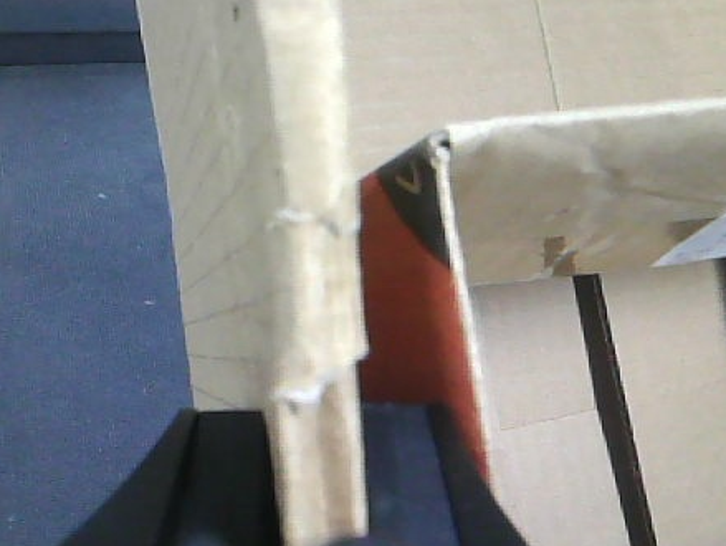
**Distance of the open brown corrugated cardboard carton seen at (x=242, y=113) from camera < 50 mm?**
No

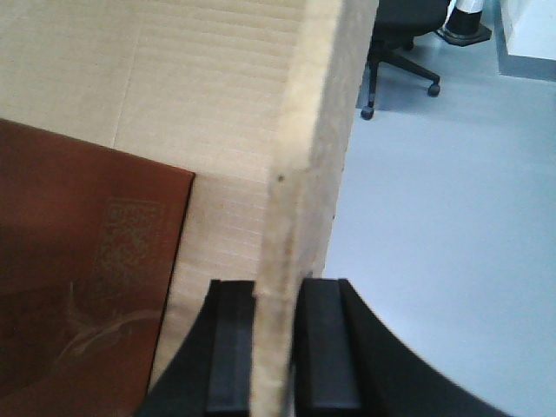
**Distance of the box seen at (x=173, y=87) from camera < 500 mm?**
Yes

